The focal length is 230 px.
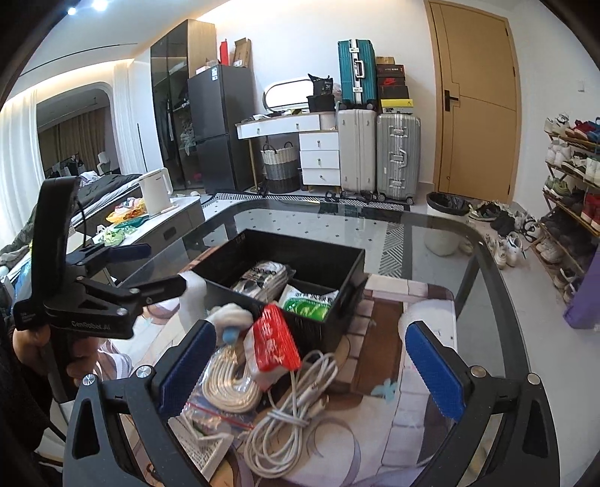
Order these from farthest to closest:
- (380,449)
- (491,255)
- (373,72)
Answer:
(373,72)
(491,255)
(380,449)

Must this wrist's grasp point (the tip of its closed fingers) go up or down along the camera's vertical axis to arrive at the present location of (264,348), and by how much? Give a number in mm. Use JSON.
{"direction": "down", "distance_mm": 31}

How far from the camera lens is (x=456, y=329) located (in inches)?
9.52

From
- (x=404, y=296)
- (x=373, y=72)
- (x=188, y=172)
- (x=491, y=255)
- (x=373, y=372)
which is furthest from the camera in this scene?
(x=188, y=172)

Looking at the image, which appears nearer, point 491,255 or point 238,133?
point 491,255

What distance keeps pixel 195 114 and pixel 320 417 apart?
2.73m

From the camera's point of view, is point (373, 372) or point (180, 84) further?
point (180, 84)

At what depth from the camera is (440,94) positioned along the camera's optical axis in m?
1.47

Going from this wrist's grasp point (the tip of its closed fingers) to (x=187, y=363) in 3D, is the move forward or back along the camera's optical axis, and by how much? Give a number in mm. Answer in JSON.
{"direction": "back", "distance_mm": 56}

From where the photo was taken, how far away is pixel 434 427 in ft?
0.47

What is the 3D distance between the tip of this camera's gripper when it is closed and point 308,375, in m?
0.07

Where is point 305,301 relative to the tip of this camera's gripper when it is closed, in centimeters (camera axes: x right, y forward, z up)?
(-0.9, 14.7, -1.4)

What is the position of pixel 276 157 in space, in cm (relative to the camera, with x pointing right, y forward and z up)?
(-31.4, 194.7, 93.6)

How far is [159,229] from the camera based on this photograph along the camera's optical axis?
885mm

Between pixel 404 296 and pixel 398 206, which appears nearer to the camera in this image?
pixel 404 296

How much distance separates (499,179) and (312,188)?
6.452 ft

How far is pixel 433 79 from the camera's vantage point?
140.4 cm

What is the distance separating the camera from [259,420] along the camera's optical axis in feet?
0.55

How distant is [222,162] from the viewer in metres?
2.12

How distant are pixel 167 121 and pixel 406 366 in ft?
10.74

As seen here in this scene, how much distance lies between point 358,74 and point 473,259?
5.652 feet

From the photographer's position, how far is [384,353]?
22.6 cm

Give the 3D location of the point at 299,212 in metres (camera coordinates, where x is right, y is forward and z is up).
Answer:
(-0.032, 0.599, 0.124)

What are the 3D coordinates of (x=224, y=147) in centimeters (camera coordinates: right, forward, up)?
(-88.0, 201.7, 114.0)

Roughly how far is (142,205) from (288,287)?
1226mm

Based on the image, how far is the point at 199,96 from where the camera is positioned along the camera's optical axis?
68.78 inches

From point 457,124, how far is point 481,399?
2.42 m
